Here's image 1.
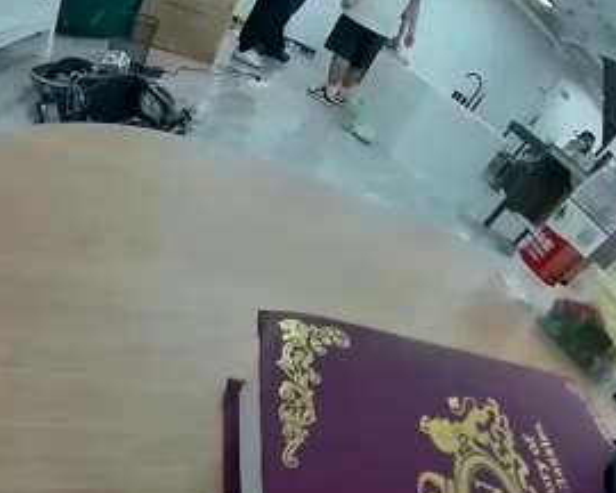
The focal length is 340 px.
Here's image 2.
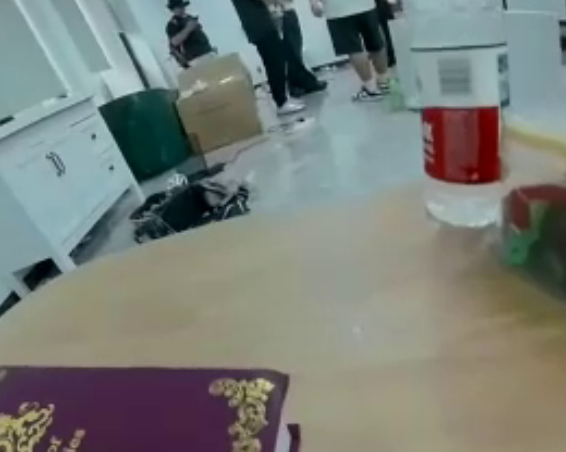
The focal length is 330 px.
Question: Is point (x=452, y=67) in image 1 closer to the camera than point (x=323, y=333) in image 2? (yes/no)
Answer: no

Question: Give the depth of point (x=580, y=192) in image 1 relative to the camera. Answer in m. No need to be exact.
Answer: 0.3 m

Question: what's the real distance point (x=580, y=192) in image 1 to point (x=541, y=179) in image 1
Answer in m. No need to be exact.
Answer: 2.2 m

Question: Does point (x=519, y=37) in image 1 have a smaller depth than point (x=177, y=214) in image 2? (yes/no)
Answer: no

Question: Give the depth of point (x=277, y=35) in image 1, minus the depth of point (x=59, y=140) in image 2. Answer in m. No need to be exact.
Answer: 2.0 m

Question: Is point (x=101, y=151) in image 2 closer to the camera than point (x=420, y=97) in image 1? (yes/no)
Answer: yes

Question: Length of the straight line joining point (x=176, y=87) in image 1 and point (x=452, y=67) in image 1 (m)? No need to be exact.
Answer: 4.5 m

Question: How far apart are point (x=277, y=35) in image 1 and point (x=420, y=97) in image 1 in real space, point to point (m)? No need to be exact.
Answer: 2.0 m

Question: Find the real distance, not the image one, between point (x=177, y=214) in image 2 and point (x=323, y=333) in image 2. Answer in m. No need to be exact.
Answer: 1.3 m

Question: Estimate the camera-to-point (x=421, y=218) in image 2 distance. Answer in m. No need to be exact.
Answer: 0.3 m

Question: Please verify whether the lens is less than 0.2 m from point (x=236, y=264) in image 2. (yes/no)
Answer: no

